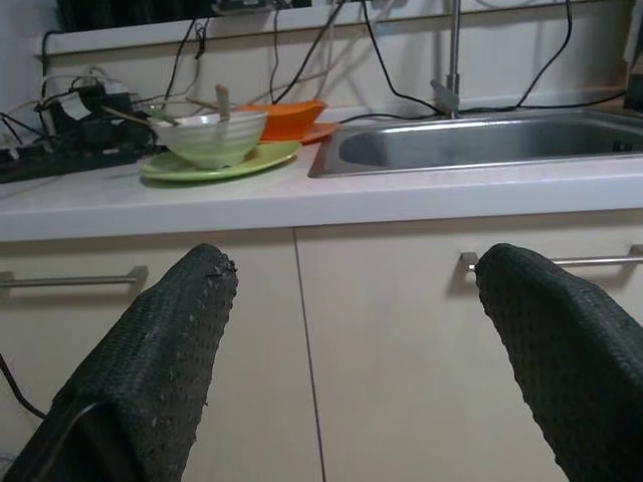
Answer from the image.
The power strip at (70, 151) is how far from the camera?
about 0.695 m

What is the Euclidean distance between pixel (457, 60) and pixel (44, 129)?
about 0.875 m

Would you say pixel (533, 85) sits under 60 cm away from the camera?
no

